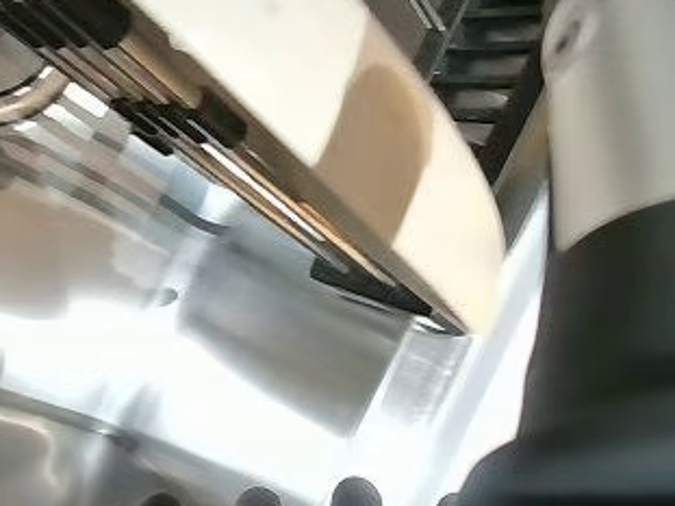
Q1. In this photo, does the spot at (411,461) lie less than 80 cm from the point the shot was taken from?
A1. yes

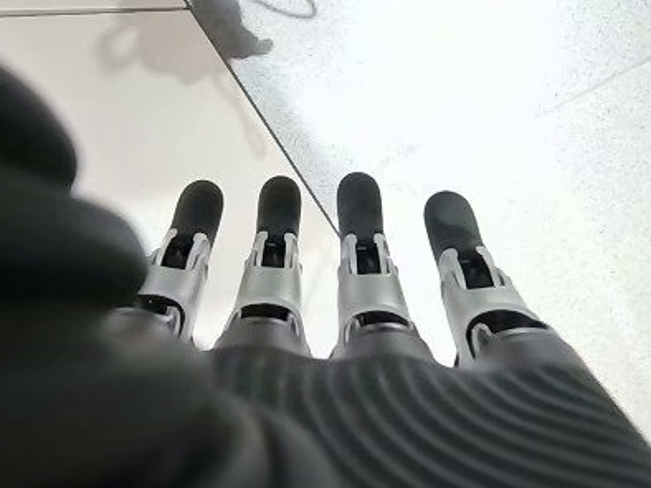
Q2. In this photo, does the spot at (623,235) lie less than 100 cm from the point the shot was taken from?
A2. yes

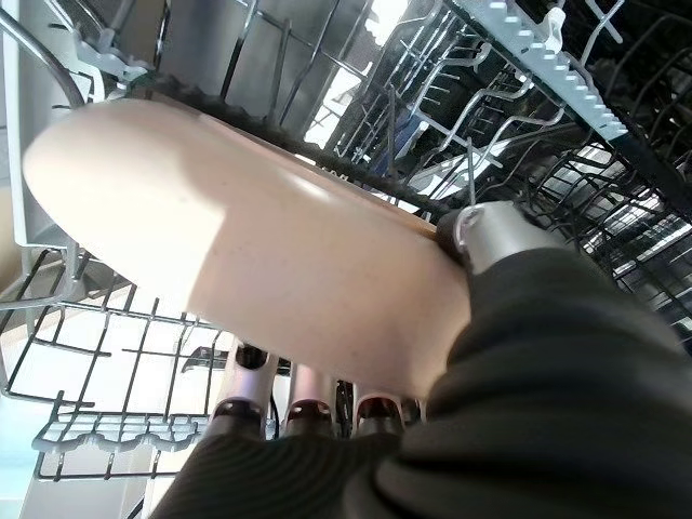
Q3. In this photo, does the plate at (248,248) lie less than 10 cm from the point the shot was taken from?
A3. yes

